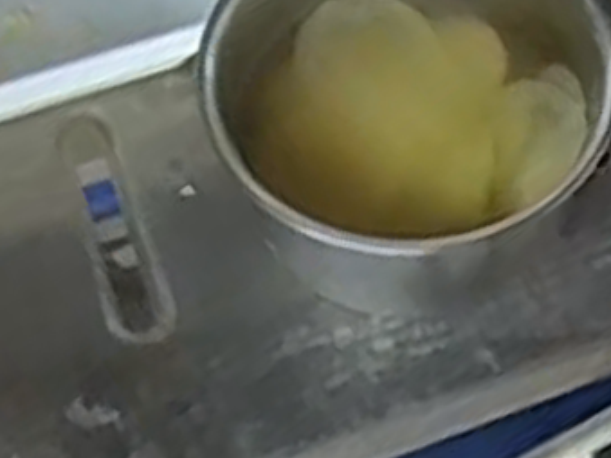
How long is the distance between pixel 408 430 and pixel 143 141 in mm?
190

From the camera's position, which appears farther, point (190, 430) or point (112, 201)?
point (112, 201)

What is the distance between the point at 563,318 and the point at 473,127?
95 millimetres

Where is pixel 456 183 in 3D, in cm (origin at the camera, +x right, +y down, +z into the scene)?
(6.7, -2.0, 58.4)

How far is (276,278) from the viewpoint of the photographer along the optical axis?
1.978ft

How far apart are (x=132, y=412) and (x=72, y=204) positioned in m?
0.11

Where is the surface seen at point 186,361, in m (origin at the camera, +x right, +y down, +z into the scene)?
(-0.052, 0.058, 0.590)

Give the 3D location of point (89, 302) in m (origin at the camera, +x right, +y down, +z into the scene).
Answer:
(-0.098, 0.033, 0.608)

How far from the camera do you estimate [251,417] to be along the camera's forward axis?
57.5cm

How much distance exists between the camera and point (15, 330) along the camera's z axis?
0.60 metres

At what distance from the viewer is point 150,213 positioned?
62.8 centimetres

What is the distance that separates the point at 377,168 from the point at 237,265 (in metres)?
0.08

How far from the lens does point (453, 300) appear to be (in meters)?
0.59

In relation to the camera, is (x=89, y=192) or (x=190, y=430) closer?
(x=190, y=430)

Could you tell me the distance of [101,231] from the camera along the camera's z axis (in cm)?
62.5

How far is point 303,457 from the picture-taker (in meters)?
0.57

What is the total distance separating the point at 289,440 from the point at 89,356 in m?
0.10

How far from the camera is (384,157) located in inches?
23.25

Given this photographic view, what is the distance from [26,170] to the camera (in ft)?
2.13

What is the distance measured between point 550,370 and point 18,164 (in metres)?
0.27
